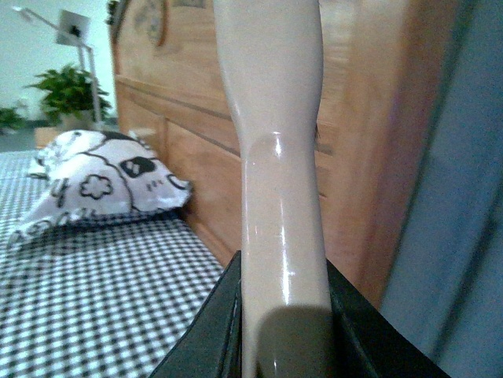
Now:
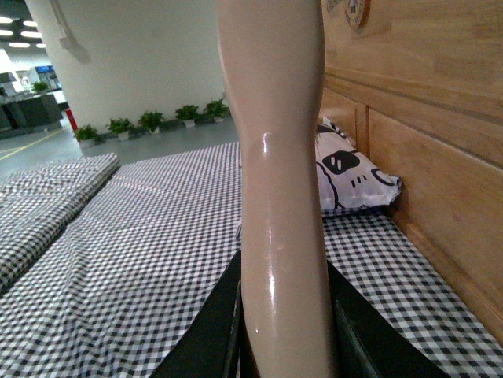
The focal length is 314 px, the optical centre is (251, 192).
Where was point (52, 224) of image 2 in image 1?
out of view
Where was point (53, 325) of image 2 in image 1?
out of view
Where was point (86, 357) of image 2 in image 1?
out of view
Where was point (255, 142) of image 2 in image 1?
moved
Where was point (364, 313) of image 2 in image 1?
on the gripper
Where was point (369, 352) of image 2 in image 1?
on the gripper
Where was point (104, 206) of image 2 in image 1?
out of view
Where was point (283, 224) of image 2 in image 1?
moved
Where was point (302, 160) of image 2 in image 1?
moved
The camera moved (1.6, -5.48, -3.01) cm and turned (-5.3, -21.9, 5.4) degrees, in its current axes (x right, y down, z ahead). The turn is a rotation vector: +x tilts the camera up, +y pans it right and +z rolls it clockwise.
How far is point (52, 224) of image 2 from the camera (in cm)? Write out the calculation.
Match in image 1: out of view, so can't triangulate
Depth by eye: about 102.6 cm
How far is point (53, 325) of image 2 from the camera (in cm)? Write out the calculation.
Match in image 1: out of view, so can't triangulate
Depth by eye: about 64.6 cm
